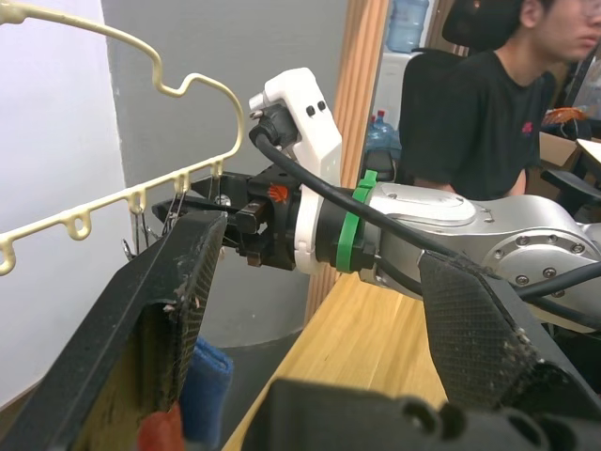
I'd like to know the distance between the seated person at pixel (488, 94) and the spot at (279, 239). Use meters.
0.829 meters.
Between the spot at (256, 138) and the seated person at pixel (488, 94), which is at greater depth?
The seated person at pixel (488, 94).
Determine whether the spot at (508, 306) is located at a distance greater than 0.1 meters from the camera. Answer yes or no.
No.
